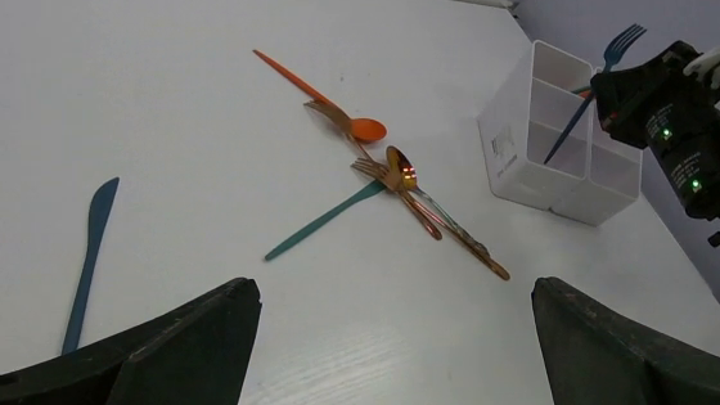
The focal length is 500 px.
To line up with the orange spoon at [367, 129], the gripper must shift left.
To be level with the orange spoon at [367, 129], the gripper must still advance 0.362 metres.
